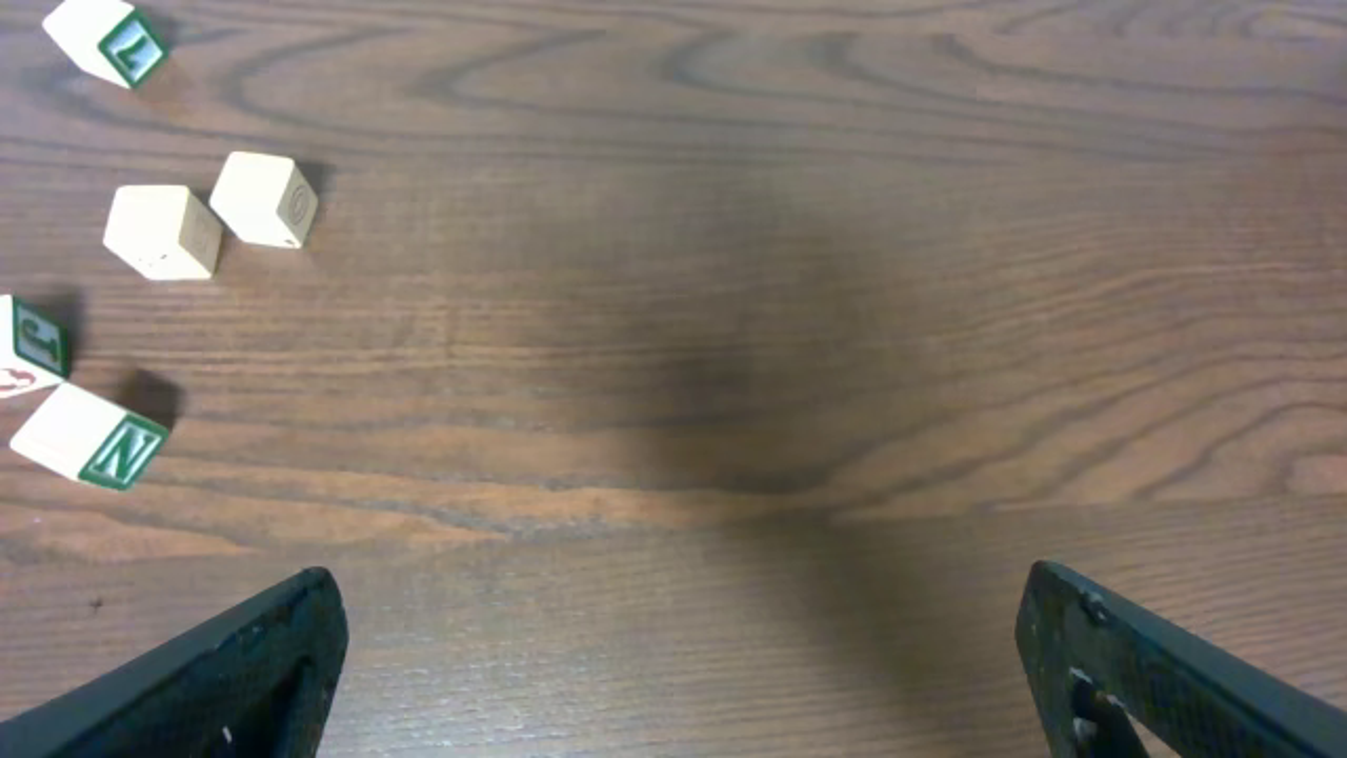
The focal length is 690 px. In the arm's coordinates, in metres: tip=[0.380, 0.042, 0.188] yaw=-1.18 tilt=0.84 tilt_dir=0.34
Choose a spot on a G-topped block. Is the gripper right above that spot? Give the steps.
G-topped block: at (106, 34)
Spot straight below the gripper: (638, 658)
Gap right in the picture: about -0.269 m
Gap up in the picture: about 0.279 m
Picture right, in the arm's axes = (cos(yaw), sin(yaw)) = (cos(-1.18), sin(-1.18)) = (0.381, -0.925)
Picture up, in the arm's axes = (-sin(yaw), cos(yaw)) = (0.925, 0.381)
Move = gap right * picture right + gap up * picture up = -0.269 * (0.381, -0.925) + 0.279 * (0.925, 0.381) = (0.156, 0.355) m
Goal = tip + move = (0.380, 0.042) + (0.156, 0.355) = (0.536, 0.397) m
Length of the move = sqrt(0.156^2 + 0.355^2) = 0.388 m
Lined up (within 0.02 m)? 0.388 >= 0.02, so no
